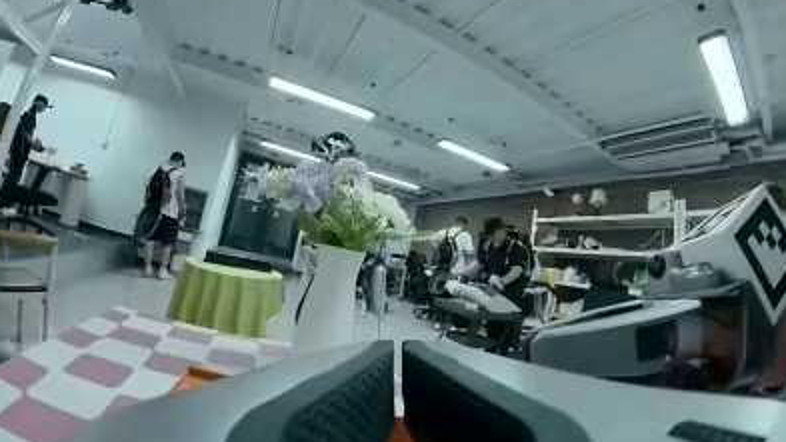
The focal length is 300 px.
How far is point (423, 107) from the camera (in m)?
3.811
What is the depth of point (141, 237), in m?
3.304
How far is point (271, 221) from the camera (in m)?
4.767
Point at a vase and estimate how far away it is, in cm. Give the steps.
Position in the image: (325, 325)
Opposite edges: (304, 297), (354, 303)
Size in the image = sqrt((354 - 304)^2 + (303 - 297)^2) = 50 px
Physical size ≈ 7.5 cm
Distance = focal length * physical size / size in the image = 300 * 7.5 / 50 = 45.0 cm
